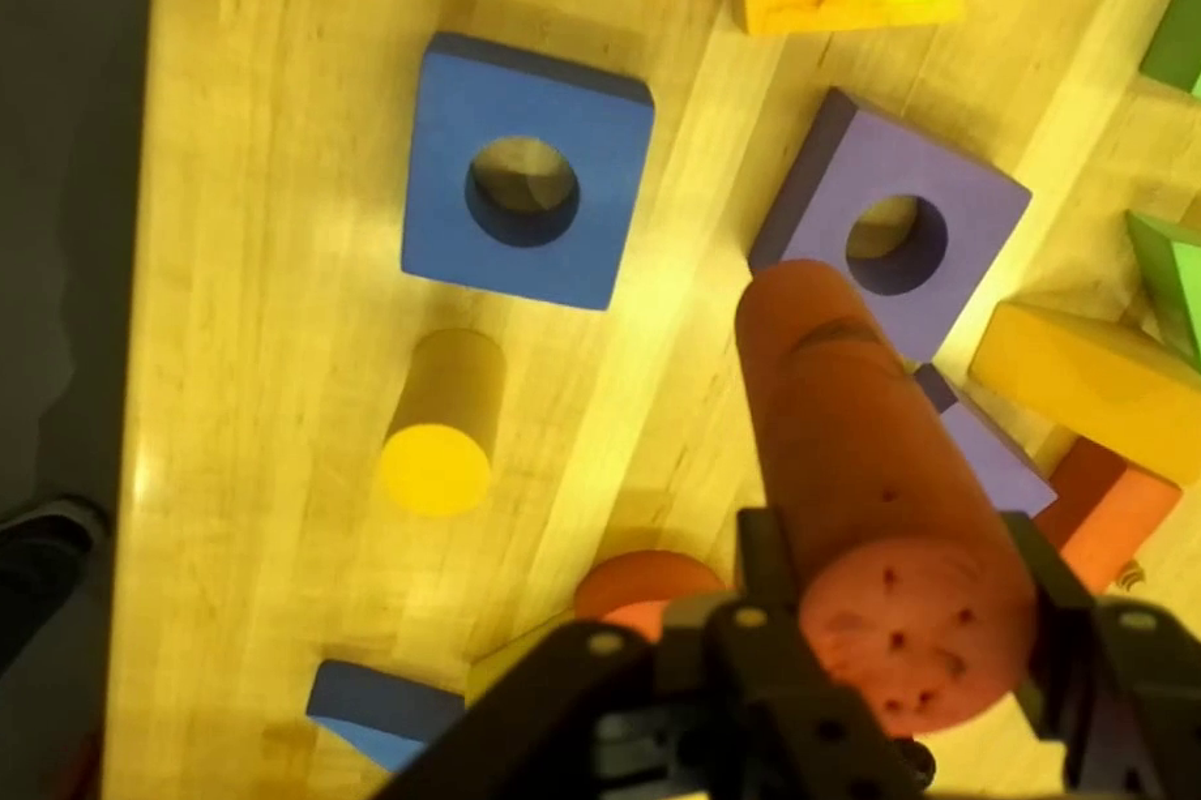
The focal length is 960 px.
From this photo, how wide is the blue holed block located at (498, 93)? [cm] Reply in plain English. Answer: I'd say 7.4 centimetres.
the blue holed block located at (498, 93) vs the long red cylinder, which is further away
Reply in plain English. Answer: The blue holed block is the farther one.
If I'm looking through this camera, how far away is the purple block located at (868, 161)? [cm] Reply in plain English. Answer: That's 32.8 centimetres.
